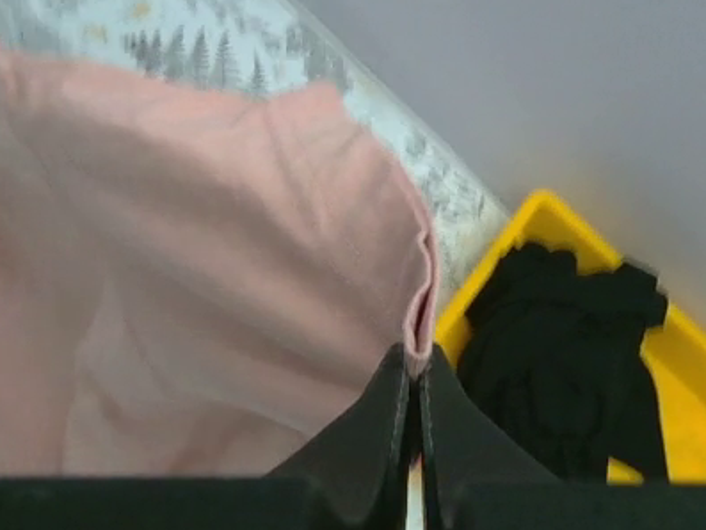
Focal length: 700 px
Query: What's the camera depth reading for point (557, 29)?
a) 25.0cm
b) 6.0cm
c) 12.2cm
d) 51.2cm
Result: d
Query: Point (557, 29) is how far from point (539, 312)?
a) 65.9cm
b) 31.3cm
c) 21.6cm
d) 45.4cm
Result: c
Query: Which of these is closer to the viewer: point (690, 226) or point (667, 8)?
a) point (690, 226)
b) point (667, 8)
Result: b
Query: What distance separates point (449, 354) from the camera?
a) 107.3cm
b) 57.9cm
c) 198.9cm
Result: b
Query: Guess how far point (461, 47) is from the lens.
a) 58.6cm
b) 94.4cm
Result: a
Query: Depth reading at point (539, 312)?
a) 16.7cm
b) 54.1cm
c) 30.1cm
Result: b
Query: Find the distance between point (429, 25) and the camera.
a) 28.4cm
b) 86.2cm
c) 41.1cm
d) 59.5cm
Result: d
